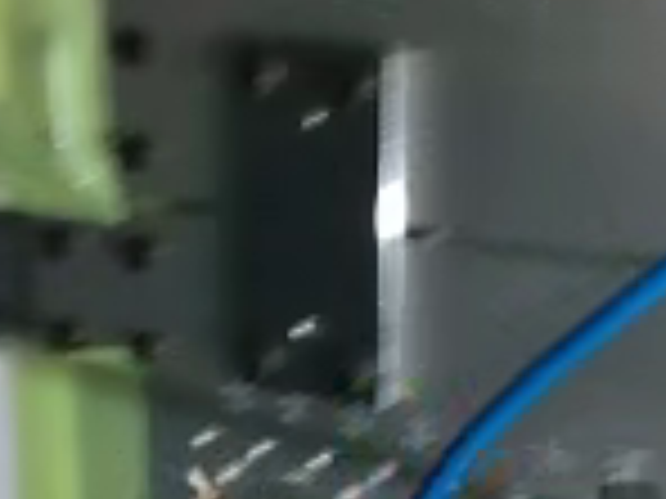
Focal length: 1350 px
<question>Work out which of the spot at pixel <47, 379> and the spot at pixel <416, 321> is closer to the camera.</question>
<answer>spot at pixel <416, 321></answer>
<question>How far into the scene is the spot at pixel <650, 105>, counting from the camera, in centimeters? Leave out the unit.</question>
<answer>33.1</answer>
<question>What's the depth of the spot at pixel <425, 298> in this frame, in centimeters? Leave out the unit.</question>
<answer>36.7</answer>
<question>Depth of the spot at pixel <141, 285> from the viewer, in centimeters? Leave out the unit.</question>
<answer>41.0</answer>
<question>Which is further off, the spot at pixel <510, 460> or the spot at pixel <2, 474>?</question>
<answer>spot at pixel <2, 474></answer>
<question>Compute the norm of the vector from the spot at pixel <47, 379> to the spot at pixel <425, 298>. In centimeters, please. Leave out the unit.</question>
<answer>13.6</answer>
